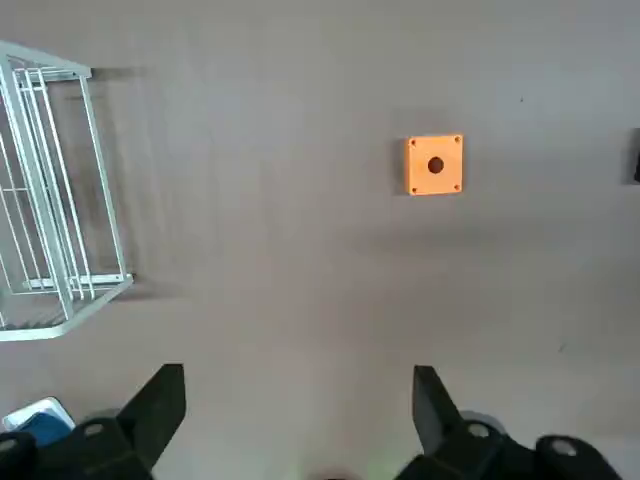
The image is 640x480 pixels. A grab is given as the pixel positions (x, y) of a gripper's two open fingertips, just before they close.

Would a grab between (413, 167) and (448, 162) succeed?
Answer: No

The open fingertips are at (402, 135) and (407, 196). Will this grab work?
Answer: Yes

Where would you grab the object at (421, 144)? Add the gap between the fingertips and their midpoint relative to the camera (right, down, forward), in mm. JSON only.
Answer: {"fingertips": [[416, 196], [427, 132]], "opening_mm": 89, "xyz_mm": [141, -113, 545]}

